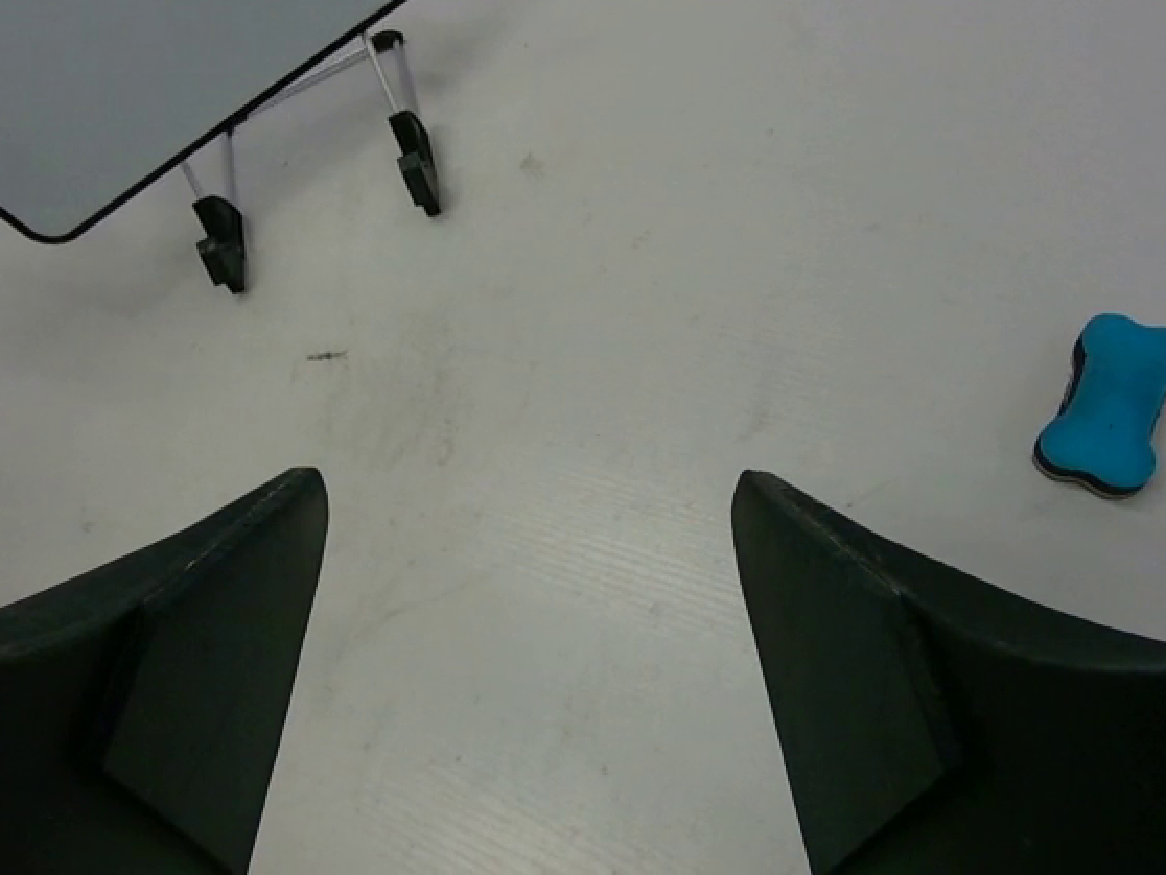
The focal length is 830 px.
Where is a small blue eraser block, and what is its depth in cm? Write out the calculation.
Pixel: (1114, 406)
Endpoints: (1084, 485), (1142, 324)
Apparent size = √((1142 - 1084)² + (485 - 324)²) = 171 px
Actual size ≈ 6.9 cm
Depth = focal length × actual size / apparent size = 830 × 6.9 / 171 = 33.5 cm
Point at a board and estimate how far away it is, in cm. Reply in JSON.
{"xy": [115, 17], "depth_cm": 43.7}
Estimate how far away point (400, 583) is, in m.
0.42
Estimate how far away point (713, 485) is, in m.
0.38
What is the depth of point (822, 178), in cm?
42.7
